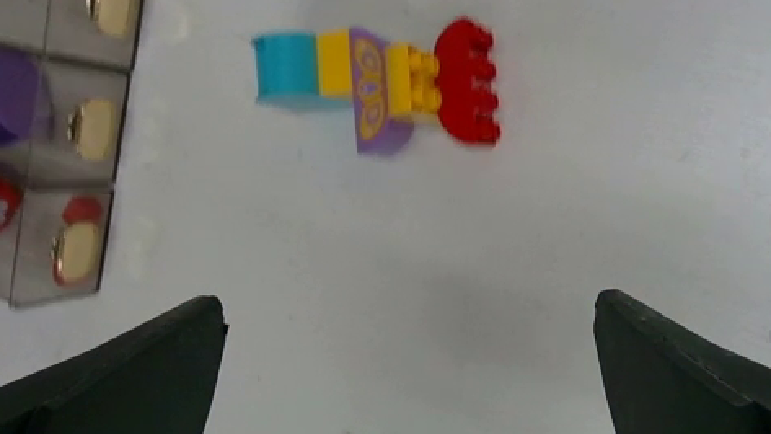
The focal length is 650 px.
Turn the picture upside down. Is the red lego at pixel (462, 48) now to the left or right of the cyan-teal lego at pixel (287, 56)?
left
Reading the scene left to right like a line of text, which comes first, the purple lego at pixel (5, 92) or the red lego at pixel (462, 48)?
the purple lego
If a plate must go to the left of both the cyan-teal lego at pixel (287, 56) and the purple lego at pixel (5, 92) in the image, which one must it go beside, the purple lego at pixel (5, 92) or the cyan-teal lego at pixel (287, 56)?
the purple lego
